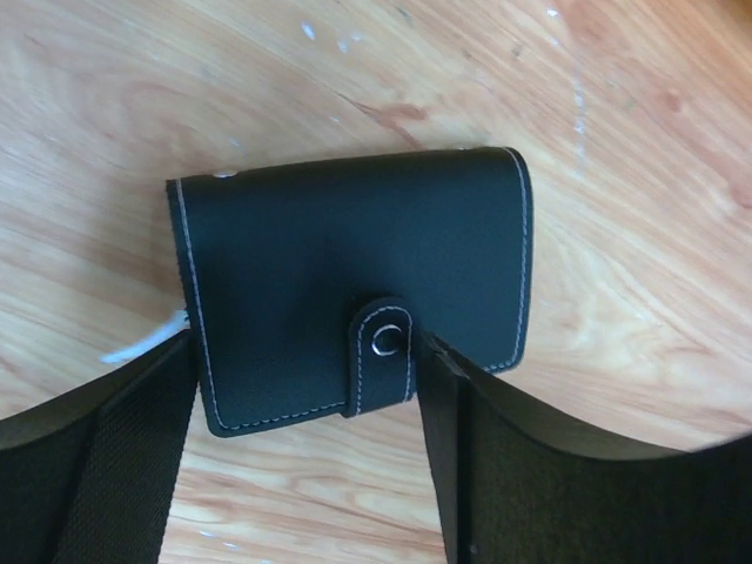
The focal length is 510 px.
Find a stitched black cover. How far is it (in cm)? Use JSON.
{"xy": [309, 237], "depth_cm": 13.7}
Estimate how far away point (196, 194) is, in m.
0.129
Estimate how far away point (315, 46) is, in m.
0.145
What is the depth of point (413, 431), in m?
0.192
